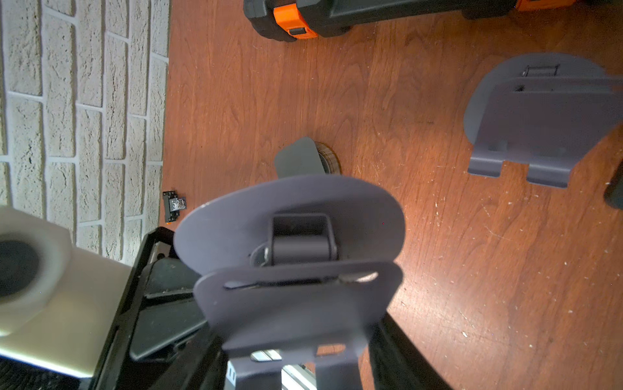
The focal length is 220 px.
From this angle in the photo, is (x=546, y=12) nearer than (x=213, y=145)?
Yes

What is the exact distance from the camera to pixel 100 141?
20.68 inches

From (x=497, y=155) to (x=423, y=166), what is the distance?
2.46 inches

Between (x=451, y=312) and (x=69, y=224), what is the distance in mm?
763

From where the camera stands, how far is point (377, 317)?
77mm

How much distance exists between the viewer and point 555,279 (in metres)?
0.18

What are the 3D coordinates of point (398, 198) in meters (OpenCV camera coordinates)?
(0.110, 0.007, 0.246)

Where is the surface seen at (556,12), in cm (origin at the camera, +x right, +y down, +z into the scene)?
(20.3, -13.2, 17.3)

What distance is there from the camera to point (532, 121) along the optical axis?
5.48 inches

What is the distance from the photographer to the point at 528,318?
0.628ft

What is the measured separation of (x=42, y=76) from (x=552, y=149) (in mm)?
772

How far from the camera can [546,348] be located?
0.610 ft

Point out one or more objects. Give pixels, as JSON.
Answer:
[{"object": "grey-purple phone stand", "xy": [290, 216]}]

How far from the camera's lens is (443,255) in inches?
8.87

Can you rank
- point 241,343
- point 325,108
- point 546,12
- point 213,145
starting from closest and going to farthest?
point 241,343 → point 546,12 → point 325,108 → point 213,145

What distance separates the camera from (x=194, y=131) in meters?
0.47

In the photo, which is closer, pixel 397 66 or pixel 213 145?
pixel 397 66

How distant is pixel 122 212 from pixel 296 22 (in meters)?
0.63
